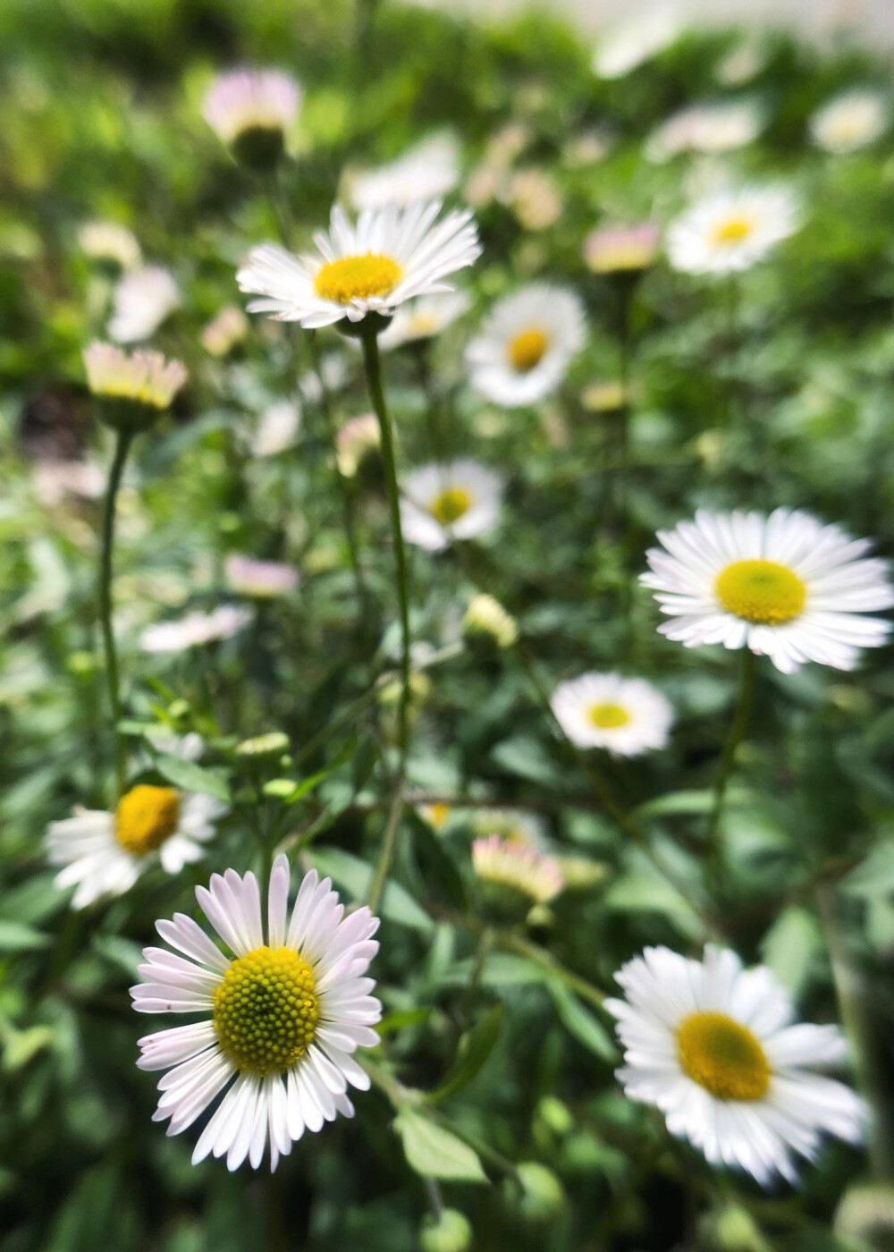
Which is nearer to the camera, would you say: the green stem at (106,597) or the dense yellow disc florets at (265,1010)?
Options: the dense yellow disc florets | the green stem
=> the dense yellow disc florets
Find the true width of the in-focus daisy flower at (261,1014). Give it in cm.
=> 1.7 cm
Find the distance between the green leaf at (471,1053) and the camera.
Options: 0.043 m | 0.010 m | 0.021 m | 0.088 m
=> 0.088 m
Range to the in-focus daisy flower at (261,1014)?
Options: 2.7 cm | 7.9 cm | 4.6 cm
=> 7.9 cm
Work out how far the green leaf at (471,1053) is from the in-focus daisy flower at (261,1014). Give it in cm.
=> 1.8 cm
